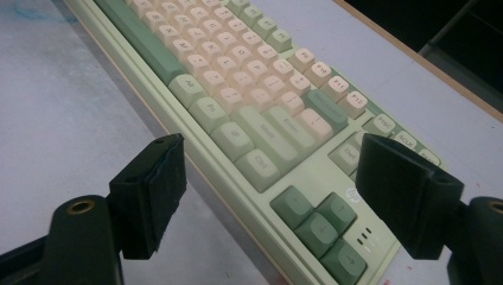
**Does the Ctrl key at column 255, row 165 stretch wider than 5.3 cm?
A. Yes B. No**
B. No

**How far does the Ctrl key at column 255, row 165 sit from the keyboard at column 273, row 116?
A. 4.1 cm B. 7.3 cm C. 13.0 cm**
A. 4.1 cm

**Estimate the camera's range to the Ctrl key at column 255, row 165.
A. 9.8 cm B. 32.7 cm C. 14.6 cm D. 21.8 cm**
C. 14.6 cm

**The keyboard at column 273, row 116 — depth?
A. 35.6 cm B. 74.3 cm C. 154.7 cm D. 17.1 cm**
D. 17.1 cm

